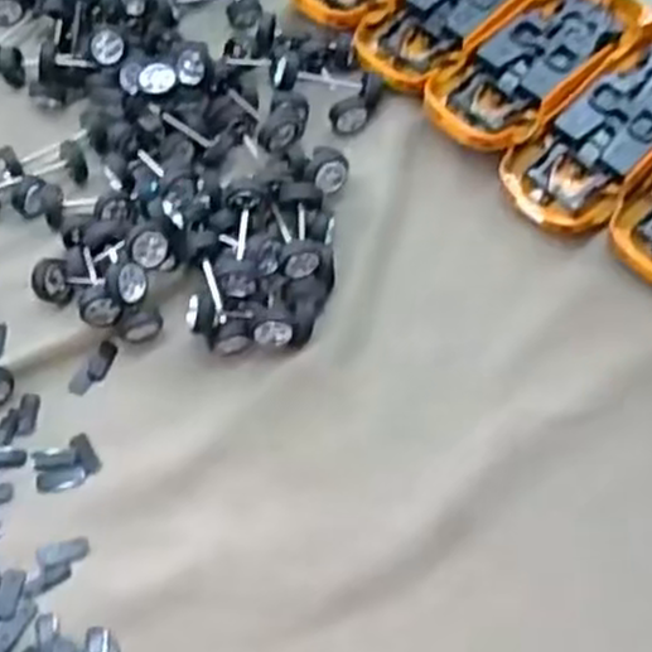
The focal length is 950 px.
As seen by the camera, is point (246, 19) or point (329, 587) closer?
point (329, 587)

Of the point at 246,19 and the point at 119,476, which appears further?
the point at 246,19

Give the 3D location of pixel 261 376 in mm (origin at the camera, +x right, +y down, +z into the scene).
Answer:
(-29, 22, 421)

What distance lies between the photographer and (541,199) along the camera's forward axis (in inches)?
18.49

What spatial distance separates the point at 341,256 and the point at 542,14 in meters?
0.180

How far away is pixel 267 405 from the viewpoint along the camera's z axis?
415mm

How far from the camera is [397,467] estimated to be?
40.2 cm

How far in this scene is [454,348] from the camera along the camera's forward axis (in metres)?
0.432

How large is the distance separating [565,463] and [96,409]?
198 mm

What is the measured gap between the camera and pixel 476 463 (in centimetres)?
40.4

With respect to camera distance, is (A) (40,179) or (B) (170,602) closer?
(B) (170,602)

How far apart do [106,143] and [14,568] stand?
20.6 centimetres

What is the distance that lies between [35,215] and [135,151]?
5.8 centimetres

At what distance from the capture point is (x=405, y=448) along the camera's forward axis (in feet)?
1.336

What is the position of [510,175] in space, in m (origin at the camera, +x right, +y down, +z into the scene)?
(0.090, -0.074, 0.472)

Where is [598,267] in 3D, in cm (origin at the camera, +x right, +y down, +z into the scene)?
(12.7, -2.7, 45.1)

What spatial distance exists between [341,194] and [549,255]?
103 millimetres

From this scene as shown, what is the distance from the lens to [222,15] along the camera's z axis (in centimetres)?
52.2

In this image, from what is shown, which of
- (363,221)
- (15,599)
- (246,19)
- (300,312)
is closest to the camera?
(15,599)

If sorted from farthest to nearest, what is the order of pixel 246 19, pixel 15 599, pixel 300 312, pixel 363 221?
pixel 246 19, pixel 363 221, pixel 300 312, pixel 15 599

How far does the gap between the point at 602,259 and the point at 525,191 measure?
0.050m

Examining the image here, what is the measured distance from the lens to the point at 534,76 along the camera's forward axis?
18.93 inches

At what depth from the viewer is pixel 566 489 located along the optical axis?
1.309ft
